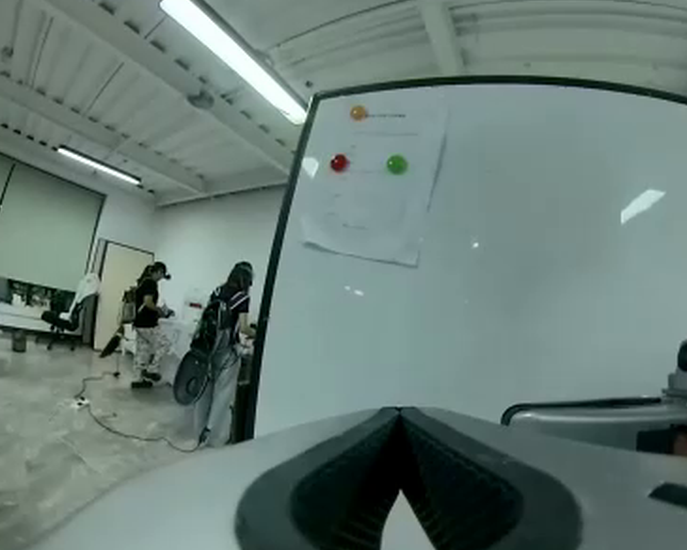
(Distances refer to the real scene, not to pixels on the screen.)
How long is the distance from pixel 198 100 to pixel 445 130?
2.11 metres

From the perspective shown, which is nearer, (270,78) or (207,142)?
(270,78)

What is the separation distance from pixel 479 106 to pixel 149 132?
3970mm

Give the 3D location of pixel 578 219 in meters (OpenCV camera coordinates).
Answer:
(0.323, -0.079, 0.307)

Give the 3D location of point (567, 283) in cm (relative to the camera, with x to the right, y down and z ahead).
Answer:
(29.2, 1.2, 30.2)

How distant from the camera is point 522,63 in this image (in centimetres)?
132.2

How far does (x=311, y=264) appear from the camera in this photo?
18.84 inches

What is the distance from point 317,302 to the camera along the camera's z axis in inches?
18.19

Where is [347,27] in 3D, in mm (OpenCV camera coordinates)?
(-38, -1536, 1443)

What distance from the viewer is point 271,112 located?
8.091 ft

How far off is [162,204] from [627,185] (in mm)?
5906

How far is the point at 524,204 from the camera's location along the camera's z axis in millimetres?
346

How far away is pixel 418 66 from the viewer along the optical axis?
64.33 inches

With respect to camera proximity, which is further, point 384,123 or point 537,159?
point 384,123

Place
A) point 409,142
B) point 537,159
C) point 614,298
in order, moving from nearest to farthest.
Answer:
point 614,298, point 537,159, point 409,142

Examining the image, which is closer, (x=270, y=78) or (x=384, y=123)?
(x=384, y=123)

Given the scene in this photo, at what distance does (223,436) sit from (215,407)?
1.012ft

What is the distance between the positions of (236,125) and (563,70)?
2.74 m

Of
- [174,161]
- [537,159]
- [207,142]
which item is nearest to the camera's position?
[537,159]

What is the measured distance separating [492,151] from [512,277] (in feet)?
0.67

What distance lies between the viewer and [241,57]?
143.1 centimetres

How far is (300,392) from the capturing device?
44.6 cm

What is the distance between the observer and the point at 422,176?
0.42m
